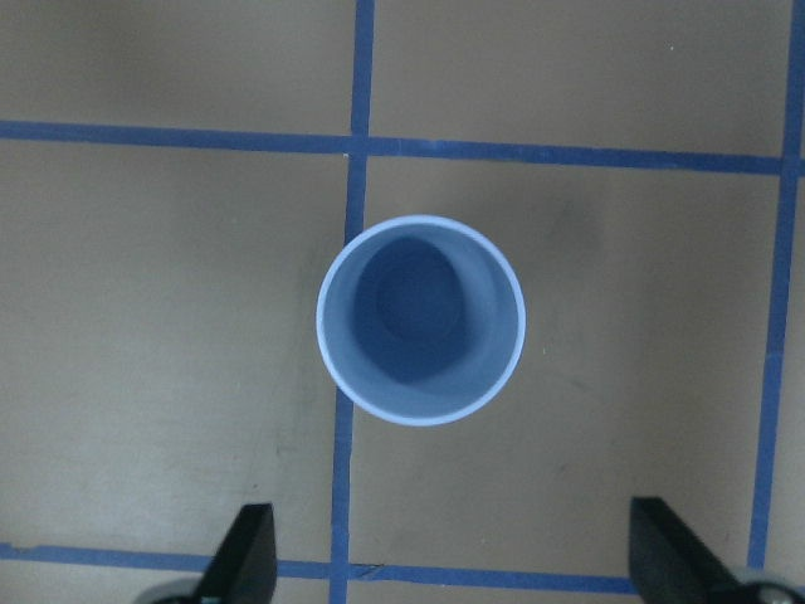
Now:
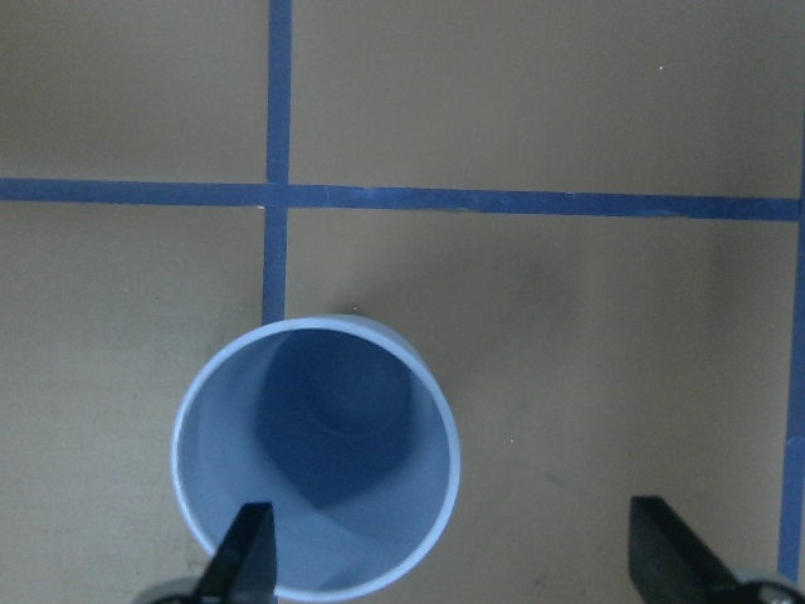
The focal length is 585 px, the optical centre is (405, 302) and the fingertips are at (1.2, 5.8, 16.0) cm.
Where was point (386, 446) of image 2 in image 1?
[444, 349]
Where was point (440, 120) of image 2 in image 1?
[493, 88]
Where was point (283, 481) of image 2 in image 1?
[374, 365]
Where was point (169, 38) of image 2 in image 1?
[276, 20]
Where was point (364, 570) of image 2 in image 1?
[433, 410]
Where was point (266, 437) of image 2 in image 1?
[357, 333]
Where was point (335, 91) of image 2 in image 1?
[408, 63]
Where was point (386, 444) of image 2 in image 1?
[444, 348]
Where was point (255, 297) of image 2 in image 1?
[339, 229]
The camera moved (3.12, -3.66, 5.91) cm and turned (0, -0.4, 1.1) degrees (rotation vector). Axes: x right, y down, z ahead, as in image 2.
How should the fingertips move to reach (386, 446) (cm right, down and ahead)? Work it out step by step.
Match in image 1: (444, 349)
Lens distortion: small
Corrected for the turn = (444, 349) rotated by (0, 0.4, -1.1) degrees = (449, 348)
Disparity in y = 348 - 446 = -98 px
Pixels from centre = 348 - 302 = 46 px
Depth = (focal length · move down - pixels from centre · move ahead) / disparity = (585 · (-3.66) - 46 · 5.91) / (-98) = (-2141.1 - 271.86) / (-98) = -2412.96 / (-98) = 24.6 cm
Right of the camera = (x - centre x) · depth / focal length = (386 - 405) · 24.6 / 585 = -0.8 cm
Down from the camera = (y - centre y) · depth / focal length = (446 - 302) · 24.6 / 585 = 6.1 cm
From the fingertips = (right, down, depth) - fingertips = (-0.8, 6.1, 24.6) - (1.2, 5.8, 16.0) = (-2.0, 0.3, 8.6) cm
Is that point where the fingertips would close? no
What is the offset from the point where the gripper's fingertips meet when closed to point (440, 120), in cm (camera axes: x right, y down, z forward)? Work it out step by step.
Match in image 1: (493, 88)
Lens distortion: small
Corrected for the turn = (493, 88) rotated by (0, 0.4, -1.1) degrees = (493, 86)
Disparity in x = 493 - 440 = 53 px
Pixels from centre = 493 - 405 = 88 px
Depth = (focal length · move right - pixels from centre · move ahead) / disparity = (585 · 3.12 - 88 · 5.91) / 53 = (1825.2 - 520.08) / 53 = 1305.12 / 53 = 24.6 cm
Right of the camera = (x - centre x) · depth / focal length = (440 - 405) · 24.6 / 585 = 1.5 cm
Down from the camera = (y - centre y) · depth / focal length = (120 - 302) · 24.6 / 585 = -7.7 cm
From the fingertips = (right, down, depth) - fingertips = (1.5, -7.7, 24.6) - (1.2, 5.8, 16.0) = (0.3, -13.5, 8.6) cm
Is that point where the fingertips would close? no
